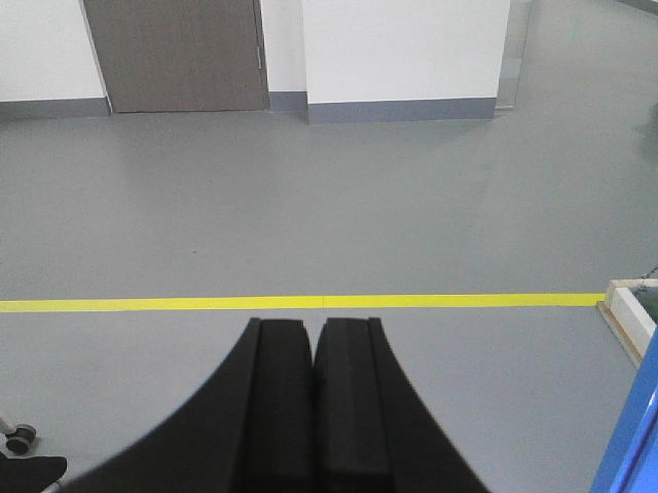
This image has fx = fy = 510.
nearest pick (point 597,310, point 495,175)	point 597,310
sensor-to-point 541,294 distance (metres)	1.4
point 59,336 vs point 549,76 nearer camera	point 59,336
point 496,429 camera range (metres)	1.1
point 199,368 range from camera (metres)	1.3
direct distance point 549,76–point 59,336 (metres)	2.5
